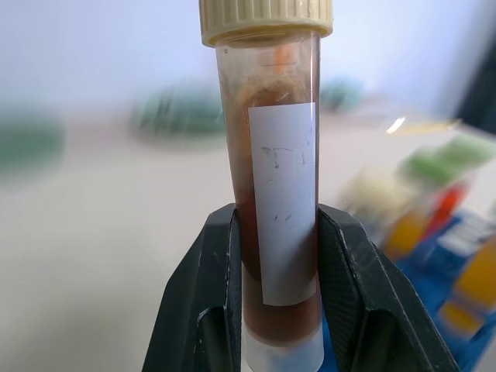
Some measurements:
> Tell me how far into the scene the cream cap sits, measured from the camera.
[1] 3.8 centimeters
[2] 2.3 centimeters
[3] 1.4 centimeters
[4] 6.4 centimeters
[4] 6.4 centimeters
> How broad is the white label (cm)?
1.6 centimeters
> If I'm looking through this camera, how far away is the white label?
[1] 7.8 centimeters
[2] 2.0 centimeters
[3] 1.0 centimeters
[4] 3.9 centimeters
[1] 7.8 centimeters
